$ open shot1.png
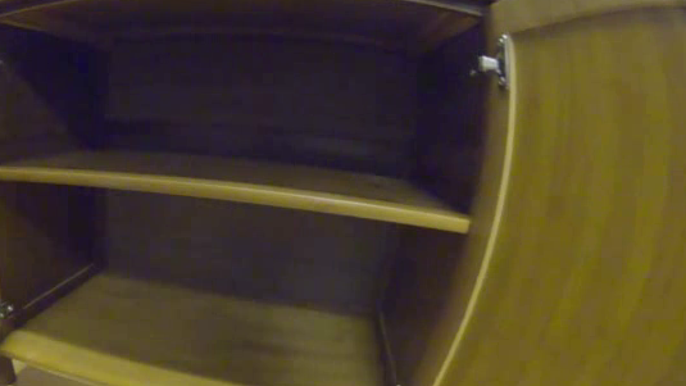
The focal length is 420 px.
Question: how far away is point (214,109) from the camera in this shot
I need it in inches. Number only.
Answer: 23.1

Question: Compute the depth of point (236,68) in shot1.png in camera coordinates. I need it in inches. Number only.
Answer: 22.5

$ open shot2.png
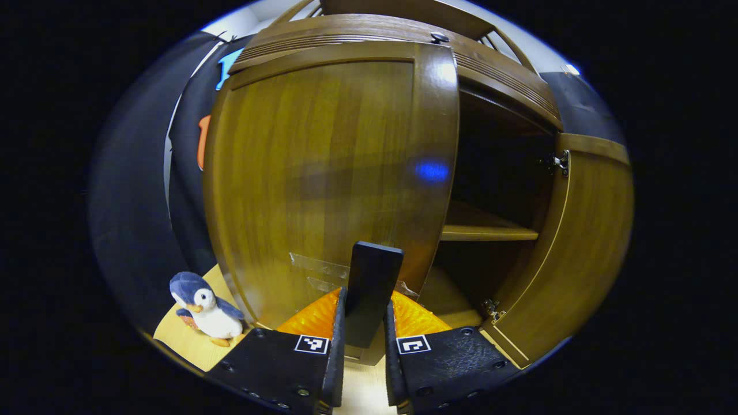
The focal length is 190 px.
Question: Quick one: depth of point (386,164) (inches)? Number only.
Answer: 4.8

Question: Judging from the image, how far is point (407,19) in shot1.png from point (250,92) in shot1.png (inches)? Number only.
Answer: 11.4

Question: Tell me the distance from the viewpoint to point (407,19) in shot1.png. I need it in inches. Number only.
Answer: 15.0

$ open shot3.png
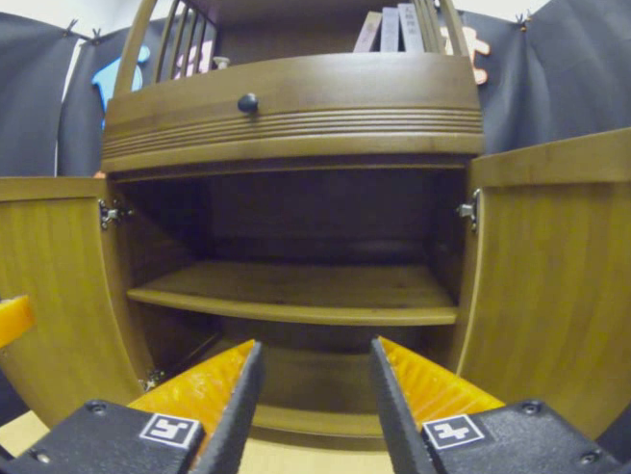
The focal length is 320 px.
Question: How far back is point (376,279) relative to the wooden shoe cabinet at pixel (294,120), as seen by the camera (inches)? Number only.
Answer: 7.1

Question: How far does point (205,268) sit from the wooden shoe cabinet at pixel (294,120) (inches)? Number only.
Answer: 15.6

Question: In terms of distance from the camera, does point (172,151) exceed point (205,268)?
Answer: No.

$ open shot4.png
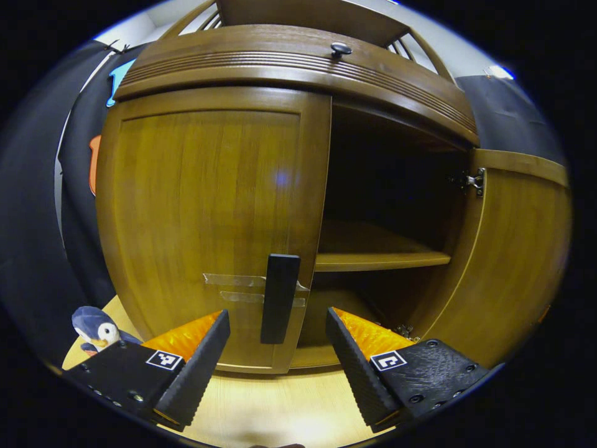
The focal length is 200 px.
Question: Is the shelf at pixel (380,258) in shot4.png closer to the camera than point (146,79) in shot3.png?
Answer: Yes.

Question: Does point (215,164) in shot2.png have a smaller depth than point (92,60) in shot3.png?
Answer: Yes.

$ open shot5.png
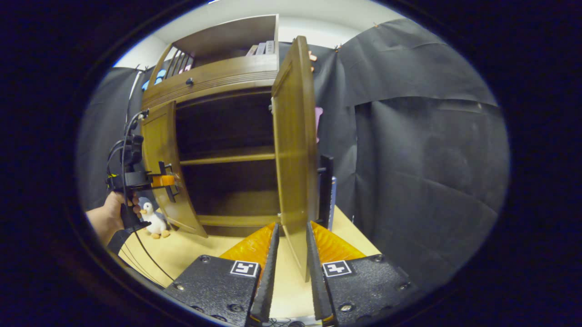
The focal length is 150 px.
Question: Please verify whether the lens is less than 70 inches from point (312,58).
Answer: Yes.

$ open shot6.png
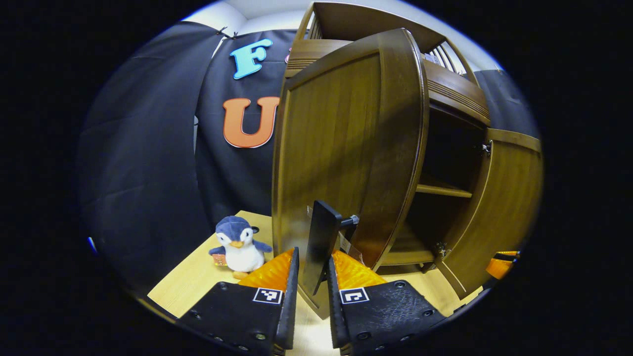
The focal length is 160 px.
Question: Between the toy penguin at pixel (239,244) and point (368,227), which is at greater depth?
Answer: toy penguin at pixel (239,244)

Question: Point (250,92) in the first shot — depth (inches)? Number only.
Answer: 22.9

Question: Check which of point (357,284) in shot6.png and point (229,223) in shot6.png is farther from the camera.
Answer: point (229,223) in shot6.png

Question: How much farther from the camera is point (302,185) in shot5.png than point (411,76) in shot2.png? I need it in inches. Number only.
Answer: 3.4

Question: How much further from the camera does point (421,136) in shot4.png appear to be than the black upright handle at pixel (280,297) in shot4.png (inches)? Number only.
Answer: 1.3

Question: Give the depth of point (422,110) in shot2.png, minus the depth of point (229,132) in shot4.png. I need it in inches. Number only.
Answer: -2.2

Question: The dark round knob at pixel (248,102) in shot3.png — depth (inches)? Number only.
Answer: 12.6

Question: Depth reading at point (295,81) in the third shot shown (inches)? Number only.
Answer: 12.7

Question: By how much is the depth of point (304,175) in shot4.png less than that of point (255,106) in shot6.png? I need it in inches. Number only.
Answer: 18.4

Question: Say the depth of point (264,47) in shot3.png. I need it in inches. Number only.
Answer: 25.4

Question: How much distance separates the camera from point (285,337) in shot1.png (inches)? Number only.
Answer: 23.1

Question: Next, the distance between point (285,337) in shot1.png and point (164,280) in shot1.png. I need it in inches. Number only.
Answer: 10.7

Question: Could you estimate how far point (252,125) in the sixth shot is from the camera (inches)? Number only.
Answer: 27.1

